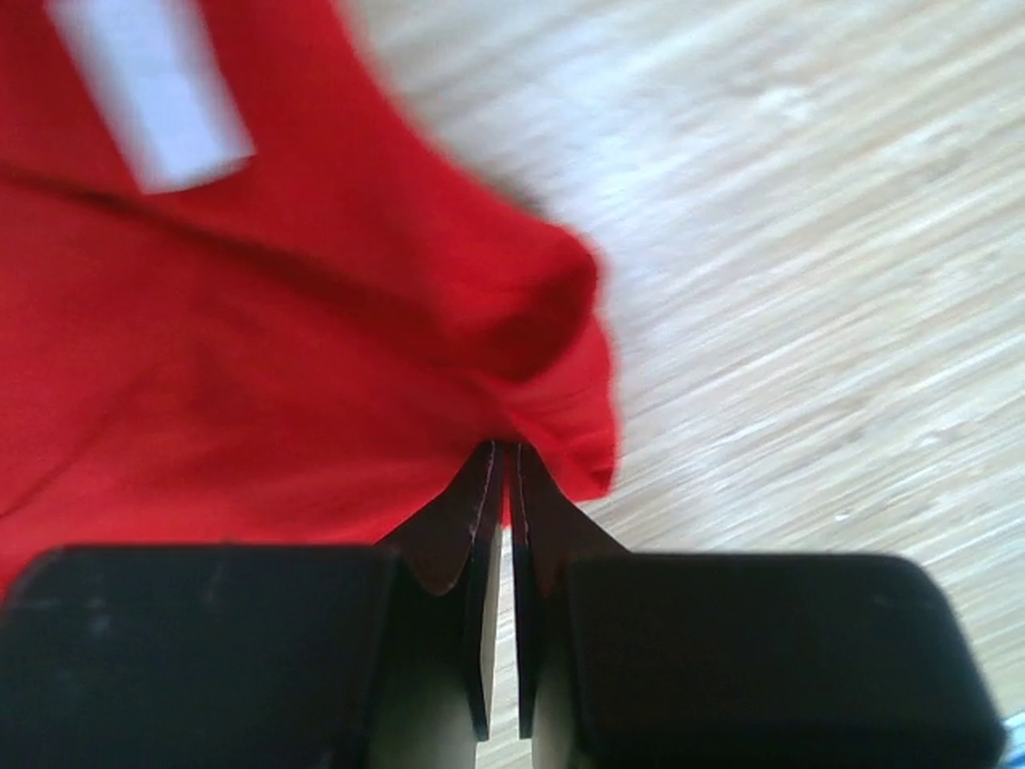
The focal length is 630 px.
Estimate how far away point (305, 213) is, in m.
0.110
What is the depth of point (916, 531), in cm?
21.9
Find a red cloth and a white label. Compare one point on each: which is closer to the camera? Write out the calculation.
Red cloth: at (268, 353), depth: about 12.4 cm
White label: at (140, 52), depth: about 9.5 cm
Comparison: 9.5 < 12.4
Closer to the camera: white label
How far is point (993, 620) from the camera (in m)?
0.269
